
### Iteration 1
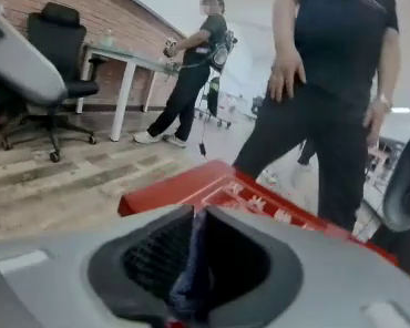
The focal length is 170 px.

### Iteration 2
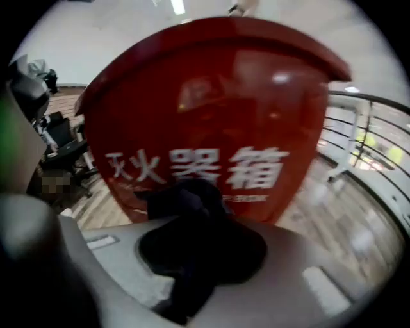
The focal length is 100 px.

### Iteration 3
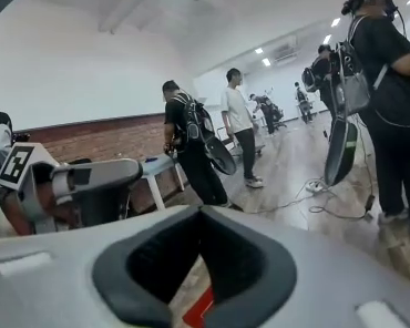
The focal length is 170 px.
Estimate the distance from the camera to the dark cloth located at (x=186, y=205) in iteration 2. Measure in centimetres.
10.6

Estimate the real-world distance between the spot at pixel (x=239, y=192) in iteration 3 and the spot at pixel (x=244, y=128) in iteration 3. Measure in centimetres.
91.3

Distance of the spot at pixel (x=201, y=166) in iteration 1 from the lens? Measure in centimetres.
28.8

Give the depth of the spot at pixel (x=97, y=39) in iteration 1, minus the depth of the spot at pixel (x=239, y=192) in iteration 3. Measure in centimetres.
-111.1

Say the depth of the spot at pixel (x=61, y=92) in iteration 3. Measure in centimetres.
146.8

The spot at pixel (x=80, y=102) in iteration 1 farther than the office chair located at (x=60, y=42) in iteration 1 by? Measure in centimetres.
67.3

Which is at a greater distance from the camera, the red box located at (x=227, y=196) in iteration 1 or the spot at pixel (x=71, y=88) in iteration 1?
spot at pixel (x=71, y=88) in iteration 1

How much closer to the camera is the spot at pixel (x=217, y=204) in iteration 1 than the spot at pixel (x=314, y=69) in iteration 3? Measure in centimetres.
182.5

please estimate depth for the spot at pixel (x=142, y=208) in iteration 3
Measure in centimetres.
237.5

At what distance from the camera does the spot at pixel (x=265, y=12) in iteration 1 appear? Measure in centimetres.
221.3

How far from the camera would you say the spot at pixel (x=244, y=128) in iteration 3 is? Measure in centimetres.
232.2

